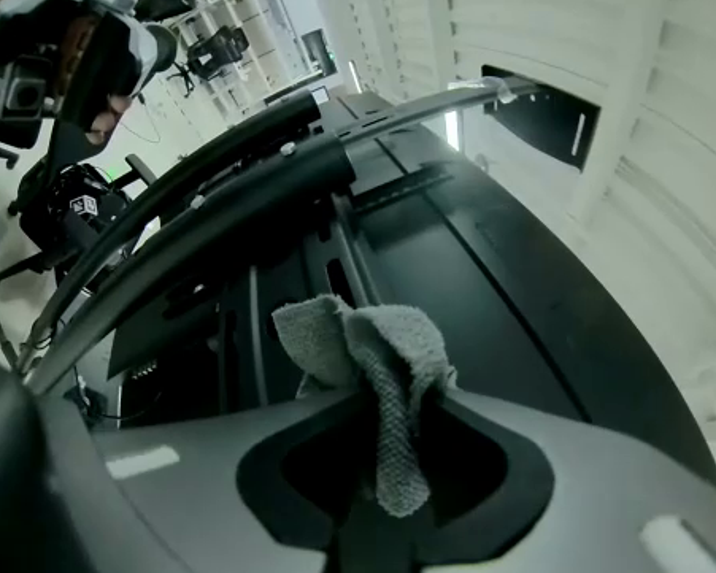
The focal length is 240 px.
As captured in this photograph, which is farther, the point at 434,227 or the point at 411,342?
the point at 434,227

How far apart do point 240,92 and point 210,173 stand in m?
4.836

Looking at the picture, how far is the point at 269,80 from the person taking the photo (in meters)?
3.429

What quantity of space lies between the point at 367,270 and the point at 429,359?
0.287 ft

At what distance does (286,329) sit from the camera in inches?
4.73

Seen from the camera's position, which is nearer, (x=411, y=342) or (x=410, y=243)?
(x=411, y=342)

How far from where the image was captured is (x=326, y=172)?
0.575ft

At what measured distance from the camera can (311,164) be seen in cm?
17.2

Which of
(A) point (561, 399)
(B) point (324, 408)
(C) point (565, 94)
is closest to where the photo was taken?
(B) point (324, 408)

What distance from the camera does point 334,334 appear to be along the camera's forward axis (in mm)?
114

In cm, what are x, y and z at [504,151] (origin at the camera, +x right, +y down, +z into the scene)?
(123.7, -117.2, 162.9)

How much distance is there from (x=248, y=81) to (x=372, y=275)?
200.64 inches

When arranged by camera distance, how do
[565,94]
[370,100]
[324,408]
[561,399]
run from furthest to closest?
[370,100] > [565,94] > [561,399] > [324,408]

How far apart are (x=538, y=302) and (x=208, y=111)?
4775 mm

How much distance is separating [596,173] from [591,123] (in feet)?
4.066

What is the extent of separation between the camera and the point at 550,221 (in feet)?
4.838

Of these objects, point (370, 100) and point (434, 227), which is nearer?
point (434, 227)

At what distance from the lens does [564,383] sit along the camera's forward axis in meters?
0.147

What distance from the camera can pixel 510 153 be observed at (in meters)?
1.561

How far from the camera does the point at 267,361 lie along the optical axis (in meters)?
0.150

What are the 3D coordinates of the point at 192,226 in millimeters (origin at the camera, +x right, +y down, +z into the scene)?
(-142, -48, 186)

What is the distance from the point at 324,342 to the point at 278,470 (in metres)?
0.065

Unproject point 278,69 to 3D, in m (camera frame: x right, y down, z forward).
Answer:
(-1.617, -3.834, 3.336)
